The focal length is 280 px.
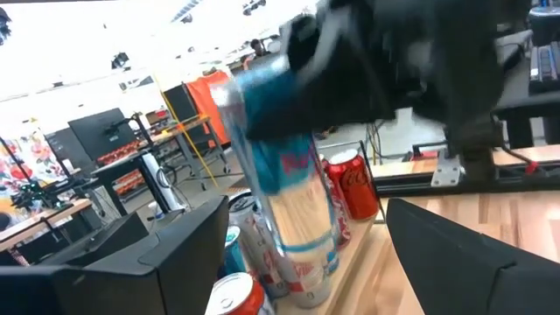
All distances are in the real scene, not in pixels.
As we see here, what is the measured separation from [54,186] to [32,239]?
1.760 ft

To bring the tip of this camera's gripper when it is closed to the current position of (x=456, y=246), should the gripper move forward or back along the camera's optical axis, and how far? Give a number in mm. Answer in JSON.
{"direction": "back", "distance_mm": 41}

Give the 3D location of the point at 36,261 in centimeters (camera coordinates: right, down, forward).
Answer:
(-202.8, 83.2, 231.0)

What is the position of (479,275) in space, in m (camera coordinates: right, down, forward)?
(0.044, 0.026, 0.062)

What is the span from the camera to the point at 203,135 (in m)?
4.817

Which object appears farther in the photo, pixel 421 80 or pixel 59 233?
pixel 59 233

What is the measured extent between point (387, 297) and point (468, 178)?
1.013 ft

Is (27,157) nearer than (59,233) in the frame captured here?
No

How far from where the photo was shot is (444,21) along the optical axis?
99 millimetres

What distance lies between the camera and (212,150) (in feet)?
16.253

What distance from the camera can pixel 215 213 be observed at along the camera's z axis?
0.090 m

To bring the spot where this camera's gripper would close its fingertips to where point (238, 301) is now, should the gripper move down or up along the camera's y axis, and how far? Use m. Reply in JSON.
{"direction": "down", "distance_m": 0.113}

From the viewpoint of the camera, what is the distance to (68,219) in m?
2.433

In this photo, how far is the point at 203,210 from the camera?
91 millimetres

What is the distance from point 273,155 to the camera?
0.170 metres

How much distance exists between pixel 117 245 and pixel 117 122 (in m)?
1.515

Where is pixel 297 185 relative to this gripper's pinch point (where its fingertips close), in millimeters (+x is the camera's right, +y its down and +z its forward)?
(0, -4, 68)

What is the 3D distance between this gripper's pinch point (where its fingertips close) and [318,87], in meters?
0.070

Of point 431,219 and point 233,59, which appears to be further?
point 233,59

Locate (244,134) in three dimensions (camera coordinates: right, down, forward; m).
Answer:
(-0.022, -0.015, 0.165)

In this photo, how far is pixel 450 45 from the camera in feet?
0.336

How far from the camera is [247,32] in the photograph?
5.246m

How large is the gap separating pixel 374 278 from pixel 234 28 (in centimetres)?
550.8

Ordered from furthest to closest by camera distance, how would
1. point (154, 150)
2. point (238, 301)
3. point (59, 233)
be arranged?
1. point (154, 150)
2. point (59, 233)
3. point (238, 301)

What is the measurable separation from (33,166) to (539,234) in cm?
453.2

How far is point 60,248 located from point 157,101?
3.256 meters

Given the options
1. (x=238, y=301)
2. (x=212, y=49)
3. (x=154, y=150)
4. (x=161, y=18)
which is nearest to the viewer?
(x=238, y=301)
